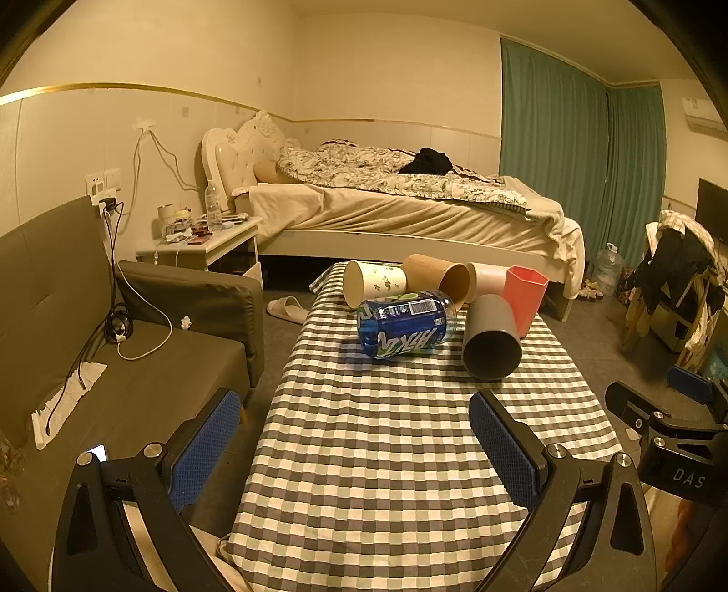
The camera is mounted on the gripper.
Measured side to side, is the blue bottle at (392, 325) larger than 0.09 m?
no
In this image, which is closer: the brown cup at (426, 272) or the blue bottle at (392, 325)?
The closer one is the blue bottle.
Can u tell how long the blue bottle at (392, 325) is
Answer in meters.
Roughly 0.120 m.
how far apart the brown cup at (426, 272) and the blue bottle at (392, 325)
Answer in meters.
Somewhere around 0.140 m.
